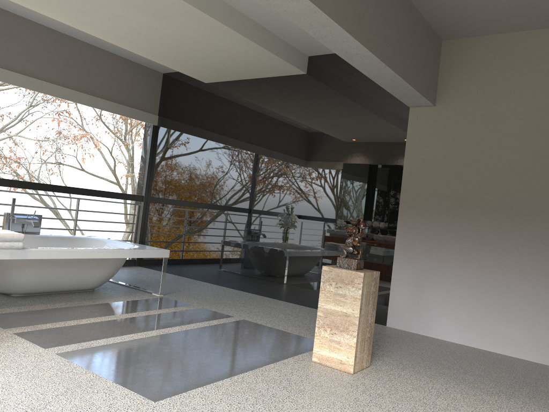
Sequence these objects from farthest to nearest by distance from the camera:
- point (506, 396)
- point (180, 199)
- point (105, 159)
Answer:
point (105, 159), point (180, 199), point (506, 396)

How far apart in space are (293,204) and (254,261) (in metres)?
0.91

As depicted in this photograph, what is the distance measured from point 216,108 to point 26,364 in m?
4.54

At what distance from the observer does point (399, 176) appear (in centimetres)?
503

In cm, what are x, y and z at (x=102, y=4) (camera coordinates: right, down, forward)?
(-159, -183, 441)

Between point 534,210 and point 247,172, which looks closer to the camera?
point 534,210

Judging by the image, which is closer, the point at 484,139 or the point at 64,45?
the point at 484,139

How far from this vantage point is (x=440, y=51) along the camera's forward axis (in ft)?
16.0

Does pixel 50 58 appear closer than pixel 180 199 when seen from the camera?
Yes

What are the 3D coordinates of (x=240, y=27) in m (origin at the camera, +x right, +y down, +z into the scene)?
(-0.34, -1.74, 4.77)

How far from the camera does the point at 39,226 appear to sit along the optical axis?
5.17m

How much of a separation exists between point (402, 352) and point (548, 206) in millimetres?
1838

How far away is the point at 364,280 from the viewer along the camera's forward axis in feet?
10.8

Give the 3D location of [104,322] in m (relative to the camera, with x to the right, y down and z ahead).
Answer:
(-1.38, 0.98, 3.86)

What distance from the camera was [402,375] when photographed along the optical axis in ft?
11.0

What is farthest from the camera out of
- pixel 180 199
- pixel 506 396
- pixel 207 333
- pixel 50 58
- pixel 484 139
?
pixel 180 199

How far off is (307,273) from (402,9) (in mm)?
2999

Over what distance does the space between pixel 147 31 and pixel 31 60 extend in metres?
1.74

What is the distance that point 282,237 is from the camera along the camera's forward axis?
5.82 m

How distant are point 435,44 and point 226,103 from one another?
2909mm

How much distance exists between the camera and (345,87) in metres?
5.50

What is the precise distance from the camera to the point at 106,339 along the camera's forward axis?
3.40m

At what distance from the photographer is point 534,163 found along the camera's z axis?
4.31 metres
